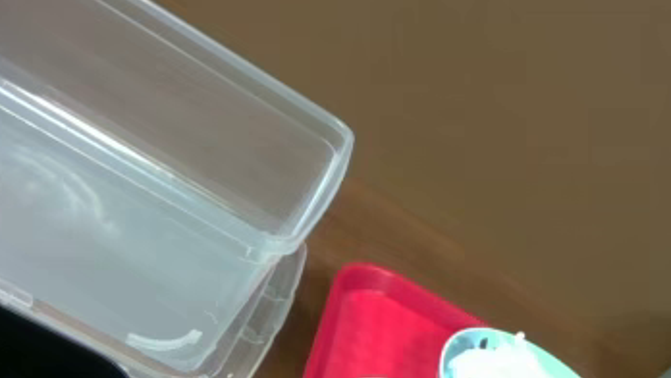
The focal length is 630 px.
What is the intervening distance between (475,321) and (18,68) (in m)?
0.366

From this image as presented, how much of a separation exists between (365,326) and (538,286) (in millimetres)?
274

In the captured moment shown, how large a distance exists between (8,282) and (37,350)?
66 mm

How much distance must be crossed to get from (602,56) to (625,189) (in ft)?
0.419

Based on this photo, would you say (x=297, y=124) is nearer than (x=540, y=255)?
Yes

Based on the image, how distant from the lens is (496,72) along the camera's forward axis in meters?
0.553

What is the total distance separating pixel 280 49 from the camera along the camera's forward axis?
59.3 cm

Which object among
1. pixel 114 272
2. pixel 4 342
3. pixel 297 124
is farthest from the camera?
pixel 297 124

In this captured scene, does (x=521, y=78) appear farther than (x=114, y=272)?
Yes

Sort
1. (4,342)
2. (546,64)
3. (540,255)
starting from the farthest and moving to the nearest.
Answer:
(540,255) > (546,64) > (4,342)

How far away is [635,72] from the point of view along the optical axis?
1.720ft

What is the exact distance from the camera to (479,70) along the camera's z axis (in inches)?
21.94

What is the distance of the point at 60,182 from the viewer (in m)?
0.357

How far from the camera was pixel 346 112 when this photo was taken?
0.603 metres

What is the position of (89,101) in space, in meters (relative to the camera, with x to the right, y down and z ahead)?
(-0.163, -0.058, 0.448)

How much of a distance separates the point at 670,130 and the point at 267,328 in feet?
1.316

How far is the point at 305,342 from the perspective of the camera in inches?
15.12

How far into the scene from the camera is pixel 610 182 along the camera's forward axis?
56.6cm

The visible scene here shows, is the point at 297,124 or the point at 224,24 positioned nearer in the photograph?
the point at 297,124

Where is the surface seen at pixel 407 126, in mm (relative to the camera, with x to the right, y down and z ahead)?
(69, -58, 594)

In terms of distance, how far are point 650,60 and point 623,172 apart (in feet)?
0.336

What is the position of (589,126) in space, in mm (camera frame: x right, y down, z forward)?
(230, -57, 552)

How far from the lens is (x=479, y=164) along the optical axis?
1.940 ft
